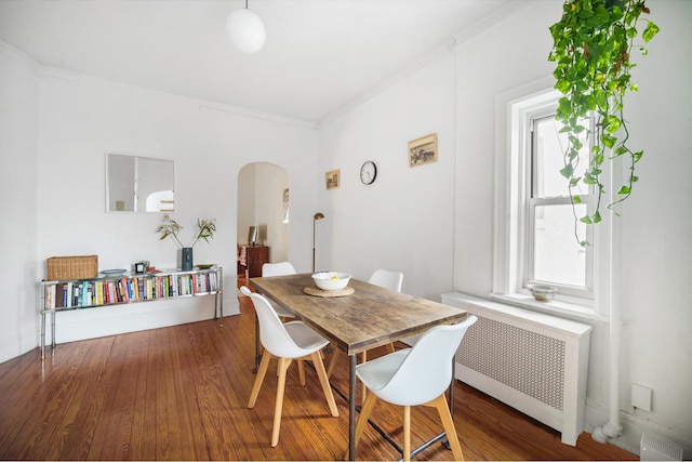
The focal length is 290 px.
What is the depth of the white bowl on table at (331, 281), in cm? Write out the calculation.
Edge pixels: (311, 276), (351, 276)
Actual size ≈ 28.5 cm
Apparent size = 351 - 311 = 40 px
Distance from the camera = focal length · actual size / apparent size = 290 · 28.5 / 40 = 206.6 cm
